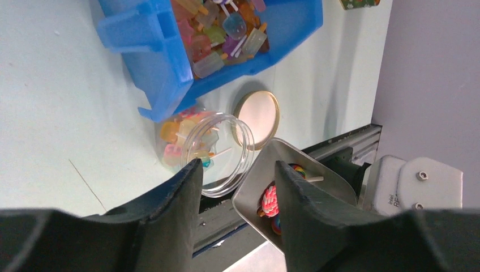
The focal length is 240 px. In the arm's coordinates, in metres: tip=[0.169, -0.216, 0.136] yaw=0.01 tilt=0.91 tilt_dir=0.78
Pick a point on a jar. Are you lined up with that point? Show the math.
Jar: pixel (214, 141)
Spot straight below the gripper: (147, 125)
Error right in the picture ≈ 0.074 m
Error up in the picture ≈ -0.031 m
Picture right, in the arm's axes = (cos(yaw), sin(yaw)) = (cos(0.01), sin(0.01)) = (1.000, 0.010)
Picture up, in the arm's axes = (-sin(yaw), cos(yaw)) = (-0.010, 1.000)
Move = error right × picture right + error up × picture up = 0.074 × (1.000, 0.010) + (-0.031) × (-0.010, 1.000) = (0.074, -0.030) m
Goal = tip + move = (0.169, -0.216) + (0.074, -0.030) = (0.243, -0.246) m
Length of the move = √(0.074² + (-0.030)²) = 0.080 m
Lined up (within 0.02 m)? 0.080 ≥ 0.02, so no
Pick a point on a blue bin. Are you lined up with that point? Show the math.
Blue bin: pixel (137, 29)
Spot straight below the gripper: (147, 125)
Error right in the picture ≈ -0.034 m
Error up in the picture ≈ 0.078 m
Picture right, in the arm's axes = (cos(yaw), sin(yaw)) = (cos(0.01), sin(0.01)) = (1.000, 0.010)
Picture up, in the arm's axes = (-sin(yaw), cos(yaw)) = (-0.010, 1.000)
Move = error right × picture right + error up × picture up = -0.034 × (1.000, 0.010) + 0.078 × (-0.010, 1.000) = (-0.035, 0.078) m
Goal = tip + move = (0.169, -0.216) + (-0.035, 0.078) = (0.134, -0.138) m
Length of the move = √((-0.035)² + 0.078²) = 0.085 m
Lined up (within 0.02 m)? 0.085 ≥ 0.02, so no
